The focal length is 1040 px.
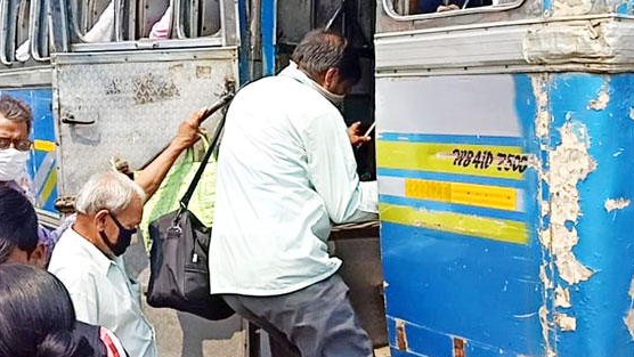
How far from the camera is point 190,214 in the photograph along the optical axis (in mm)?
4263

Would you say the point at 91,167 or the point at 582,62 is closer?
the point at 582,62

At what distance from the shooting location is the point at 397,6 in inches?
135

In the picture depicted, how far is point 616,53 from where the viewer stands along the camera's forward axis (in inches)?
106

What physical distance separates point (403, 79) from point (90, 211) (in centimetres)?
108

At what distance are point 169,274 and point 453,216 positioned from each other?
1.49 m

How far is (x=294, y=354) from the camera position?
4.32 metres

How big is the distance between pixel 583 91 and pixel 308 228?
133cm

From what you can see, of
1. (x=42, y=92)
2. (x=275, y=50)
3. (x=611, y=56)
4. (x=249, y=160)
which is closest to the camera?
(x=611, y=56)

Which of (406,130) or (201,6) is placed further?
(201,6)

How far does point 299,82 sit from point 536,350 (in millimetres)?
1429

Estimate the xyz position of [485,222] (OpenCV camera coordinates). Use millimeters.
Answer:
(487, 128, 3052)

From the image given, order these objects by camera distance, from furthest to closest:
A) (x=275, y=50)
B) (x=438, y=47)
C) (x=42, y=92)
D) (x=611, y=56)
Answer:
(x=42, y=92)
(x=275, y=50)
(x=438, y=47)
(x=611, y=56)

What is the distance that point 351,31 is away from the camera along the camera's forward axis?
4.97 meters

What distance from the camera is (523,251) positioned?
2933 millimetres

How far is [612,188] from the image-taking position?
9.00ft

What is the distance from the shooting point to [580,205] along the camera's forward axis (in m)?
2.77

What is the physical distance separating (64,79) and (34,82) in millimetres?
2092

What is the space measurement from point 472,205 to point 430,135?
279 mm

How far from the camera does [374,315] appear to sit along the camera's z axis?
4.65 metres

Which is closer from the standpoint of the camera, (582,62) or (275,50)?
(582,62)

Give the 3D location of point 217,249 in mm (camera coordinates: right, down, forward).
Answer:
(-387, 274, 4021)

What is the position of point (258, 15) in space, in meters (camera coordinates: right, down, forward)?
(-0.26, -0.72, 4.55)
